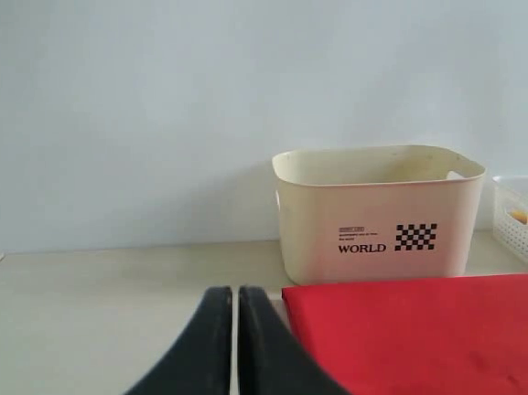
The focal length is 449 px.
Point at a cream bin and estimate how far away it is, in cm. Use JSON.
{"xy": [377, 215], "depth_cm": 53.0}
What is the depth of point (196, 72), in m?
0.62
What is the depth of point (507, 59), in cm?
62.8
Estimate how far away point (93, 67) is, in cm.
61.2
